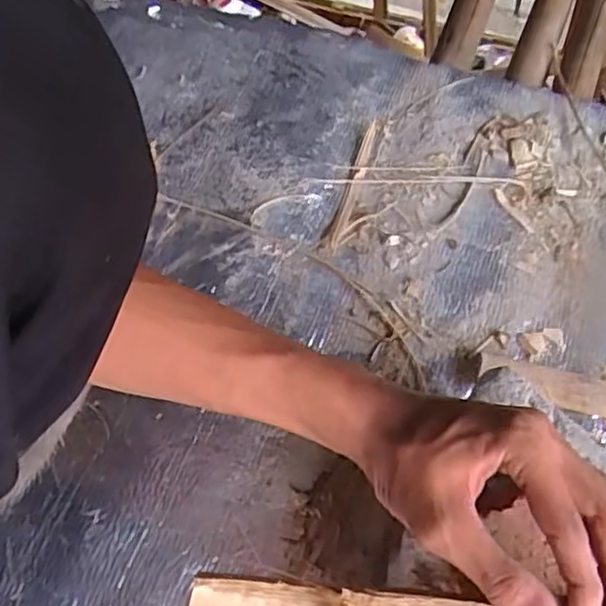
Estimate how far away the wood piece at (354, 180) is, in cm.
60.1
